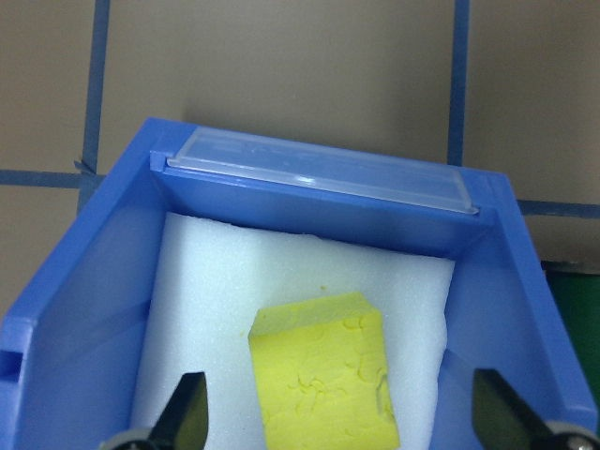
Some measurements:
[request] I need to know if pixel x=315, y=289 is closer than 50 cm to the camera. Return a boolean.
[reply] true
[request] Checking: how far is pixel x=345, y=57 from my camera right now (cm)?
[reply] 28.7 cm
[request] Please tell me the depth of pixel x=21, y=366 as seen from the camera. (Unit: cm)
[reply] 14.7 cm
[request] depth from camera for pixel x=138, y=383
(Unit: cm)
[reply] 24.5 cm
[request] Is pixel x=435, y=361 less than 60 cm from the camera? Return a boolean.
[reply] true
